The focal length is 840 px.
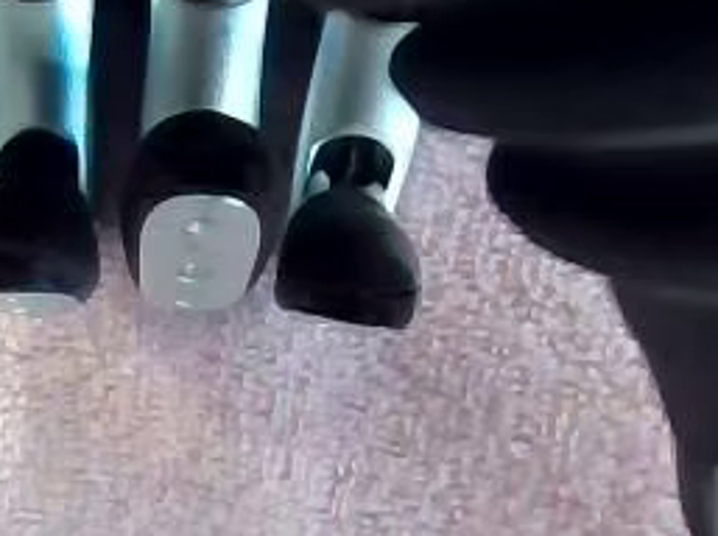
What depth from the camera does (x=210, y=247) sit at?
11.5 centimetres

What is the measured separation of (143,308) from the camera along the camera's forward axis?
125 mm

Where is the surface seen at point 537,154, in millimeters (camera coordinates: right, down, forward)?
(13, -8, 66)

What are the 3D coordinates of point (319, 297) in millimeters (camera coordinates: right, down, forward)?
(-6, 4, 113)

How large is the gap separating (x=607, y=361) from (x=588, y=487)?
1.8 centimetres

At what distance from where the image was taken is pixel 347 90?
10.9 centimetres

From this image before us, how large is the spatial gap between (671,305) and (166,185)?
0.223 ft

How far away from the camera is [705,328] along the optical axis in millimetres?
60

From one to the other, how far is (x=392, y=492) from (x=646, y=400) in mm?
38

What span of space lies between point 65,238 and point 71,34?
0.028 m

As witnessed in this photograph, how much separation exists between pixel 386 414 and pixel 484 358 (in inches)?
0.64

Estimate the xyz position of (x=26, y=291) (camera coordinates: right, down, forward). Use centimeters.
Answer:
(-4.2, 0.3, 10.2)

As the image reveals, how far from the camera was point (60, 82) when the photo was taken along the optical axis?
113 millimetres

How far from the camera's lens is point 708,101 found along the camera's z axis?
50 millimetres

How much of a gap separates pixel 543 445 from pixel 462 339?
19 millimetres

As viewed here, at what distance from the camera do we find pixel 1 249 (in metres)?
0.102

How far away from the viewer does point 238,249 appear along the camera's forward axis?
11.6 cm

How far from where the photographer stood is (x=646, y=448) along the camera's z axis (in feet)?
0.408
